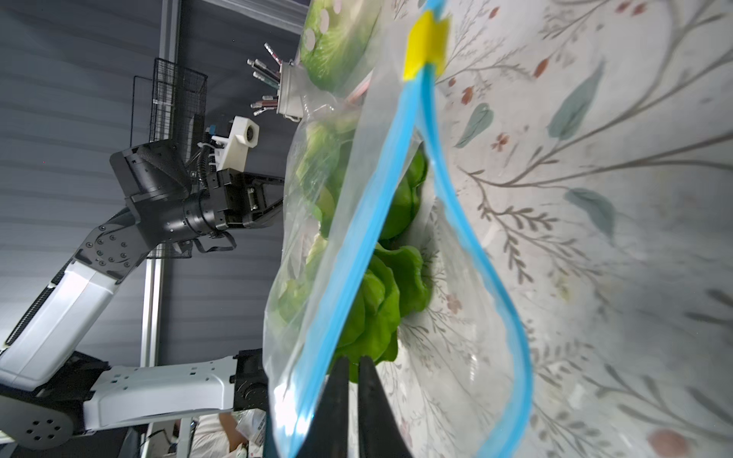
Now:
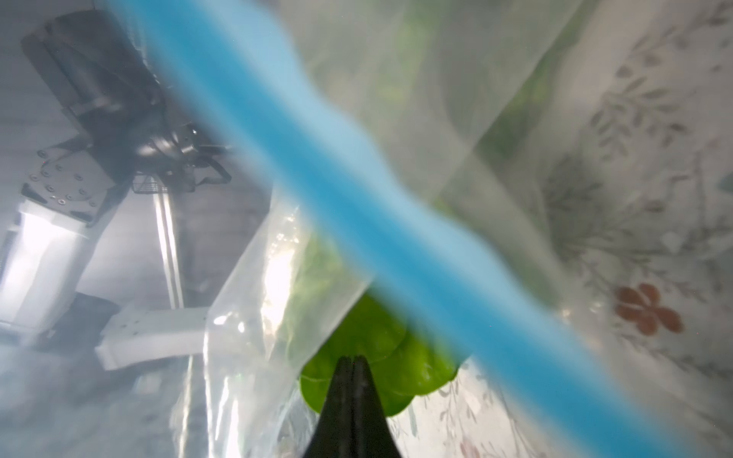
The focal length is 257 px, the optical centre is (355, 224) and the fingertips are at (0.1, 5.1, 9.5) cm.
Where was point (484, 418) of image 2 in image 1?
[410, 396]
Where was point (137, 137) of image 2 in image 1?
[174, 216]
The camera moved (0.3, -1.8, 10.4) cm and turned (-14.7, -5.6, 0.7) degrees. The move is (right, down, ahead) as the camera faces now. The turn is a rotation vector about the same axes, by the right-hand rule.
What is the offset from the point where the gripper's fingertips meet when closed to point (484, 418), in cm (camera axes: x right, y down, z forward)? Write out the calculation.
In image 1: (410, 396)
Lens distortion: small
Corrected for the turn = (410, 396) rotated by (14.7, 5.6, -0.7) degrees = (430, 315)
Shift in y = 315 − 418 = -103 px
Pixels from centre = 315 − 224 = 91 px
Depth = (focal length × move down − pixels from centre × move ahead) / shift = (257 × (-1.8) − 91 × 10.4) / (-103) = (-462.6 − 946.4) / (-103) = -1409 / (-103) = 13.7 cm
Right of the camera ≈ 6.9 cm
Down from the camera ≈ 9.6 cm
From the fingertips = (right, down, depth) − fingertips = (6.9, 9.6, 13.7) − (0.1, 5.1, 9.5) = (6.8, 4.5, 4.2) cm
Is that point where the fingertips would close? no
